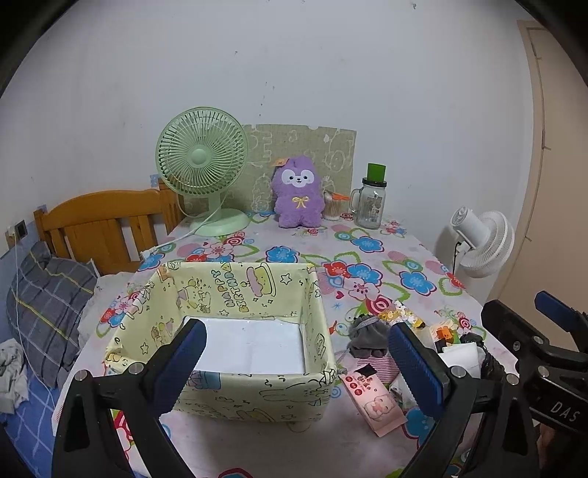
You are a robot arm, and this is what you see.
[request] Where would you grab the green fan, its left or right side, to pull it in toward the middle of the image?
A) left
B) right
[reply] B) right
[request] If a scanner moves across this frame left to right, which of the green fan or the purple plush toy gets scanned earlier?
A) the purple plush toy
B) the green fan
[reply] B) the green fan
